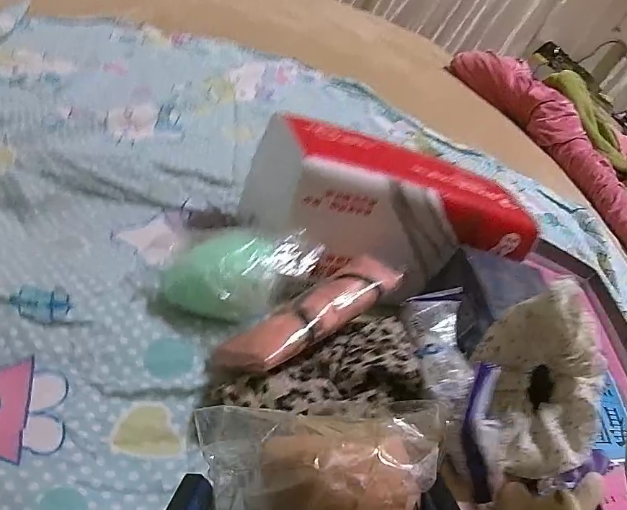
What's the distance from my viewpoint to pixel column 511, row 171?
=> 68 centimeters.
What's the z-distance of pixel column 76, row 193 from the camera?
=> 24 centimeters.
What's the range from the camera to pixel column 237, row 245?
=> 20 centimeters.
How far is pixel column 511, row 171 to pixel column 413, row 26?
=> 250 centimeters.
